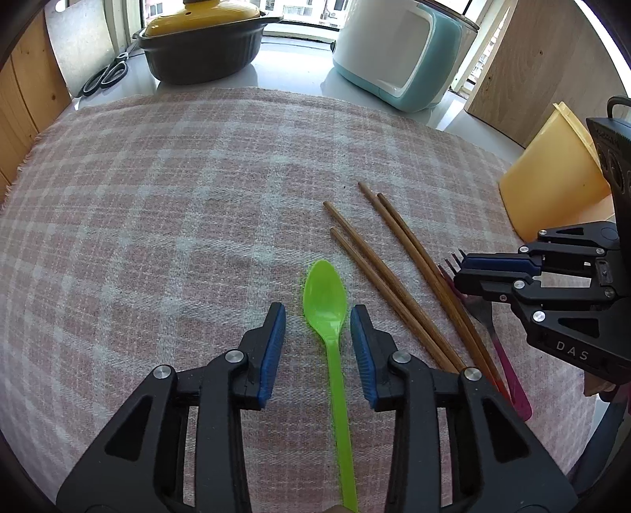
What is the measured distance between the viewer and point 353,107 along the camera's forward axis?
225 millimetres

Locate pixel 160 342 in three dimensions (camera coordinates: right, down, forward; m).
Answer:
(-0.086, 0.051, 0.106)

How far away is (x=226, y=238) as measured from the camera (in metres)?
0.139

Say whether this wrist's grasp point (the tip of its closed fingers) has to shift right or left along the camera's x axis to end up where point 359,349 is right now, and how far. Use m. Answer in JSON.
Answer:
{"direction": "right", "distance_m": 0.018}

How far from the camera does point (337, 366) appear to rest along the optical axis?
11.8 cm

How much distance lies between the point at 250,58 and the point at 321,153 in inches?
7.23

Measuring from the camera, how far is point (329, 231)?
15.5 centimetres

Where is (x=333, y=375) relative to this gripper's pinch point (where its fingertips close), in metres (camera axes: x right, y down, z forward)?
(0.009, 0.032, -0.015)

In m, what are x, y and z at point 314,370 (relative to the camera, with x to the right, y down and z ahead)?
(-0.001, 0.064, 0.118)

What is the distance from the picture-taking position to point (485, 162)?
0.245 meters

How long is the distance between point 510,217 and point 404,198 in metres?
0.149

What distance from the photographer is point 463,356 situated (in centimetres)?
13.5

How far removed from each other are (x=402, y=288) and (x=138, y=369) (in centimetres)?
16.6

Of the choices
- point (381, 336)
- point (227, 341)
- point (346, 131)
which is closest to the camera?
point (381, 336)

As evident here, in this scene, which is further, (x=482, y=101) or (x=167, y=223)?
(x=482, y=101)

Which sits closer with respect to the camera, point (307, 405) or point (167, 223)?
point (307, 405)

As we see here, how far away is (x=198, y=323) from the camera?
11.6cm

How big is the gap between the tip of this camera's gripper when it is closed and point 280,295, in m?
0.022

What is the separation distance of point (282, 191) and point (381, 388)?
134 millimetres

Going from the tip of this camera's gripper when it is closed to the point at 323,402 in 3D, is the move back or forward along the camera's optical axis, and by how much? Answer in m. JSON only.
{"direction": "back", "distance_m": 0.019}

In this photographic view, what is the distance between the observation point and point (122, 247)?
0.122 m

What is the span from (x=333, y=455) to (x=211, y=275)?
0.407ft

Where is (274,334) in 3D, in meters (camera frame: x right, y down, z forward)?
(-0.017, 0.035, 0.095)

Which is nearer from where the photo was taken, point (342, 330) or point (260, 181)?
point (342, 330)

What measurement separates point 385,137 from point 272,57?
221mm

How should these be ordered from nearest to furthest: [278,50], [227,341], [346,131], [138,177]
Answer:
[227,341] < [138,177] < [346,131] < [278,50]

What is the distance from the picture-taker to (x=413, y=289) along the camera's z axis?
0.490 ft
